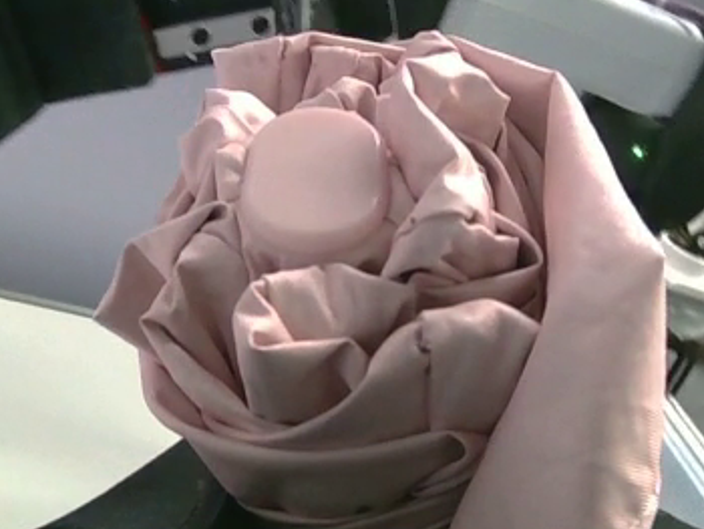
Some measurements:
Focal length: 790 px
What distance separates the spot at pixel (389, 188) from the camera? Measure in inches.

around 3.5 inches

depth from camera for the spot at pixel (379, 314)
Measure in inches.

around 3.3 inches

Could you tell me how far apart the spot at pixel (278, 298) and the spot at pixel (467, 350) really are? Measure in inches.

around 0.8 inches

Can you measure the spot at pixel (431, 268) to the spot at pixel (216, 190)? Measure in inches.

around 1.1 inches

